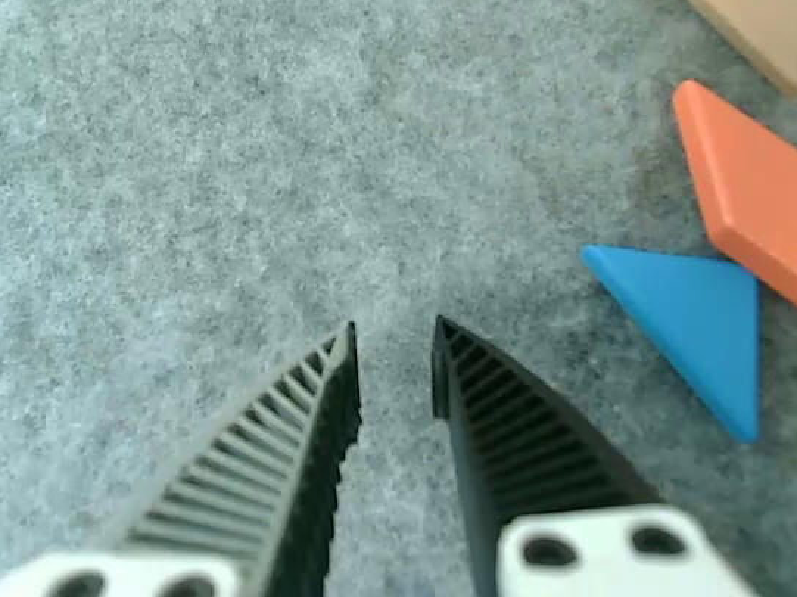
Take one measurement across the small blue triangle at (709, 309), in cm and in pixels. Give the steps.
Real size ≈ 2.2 cm
Opposite edges: (662, 350), (752, 274)
Size in pixels = sqrt((752 - 662)^2 + (350 - 274)^2) = 118 px
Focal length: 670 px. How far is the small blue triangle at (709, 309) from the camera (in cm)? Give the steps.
Depth = focal length * real size / size in pixels = 670 * 2.2 / 118 = 12.5 cm
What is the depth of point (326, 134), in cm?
14.0
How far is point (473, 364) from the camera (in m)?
0.109
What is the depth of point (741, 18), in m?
0.132
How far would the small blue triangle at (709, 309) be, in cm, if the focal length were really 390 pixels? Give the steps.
Depth = focal length * real size / size in pixels = 390 * 2.2 / 118 = 7.3 cm
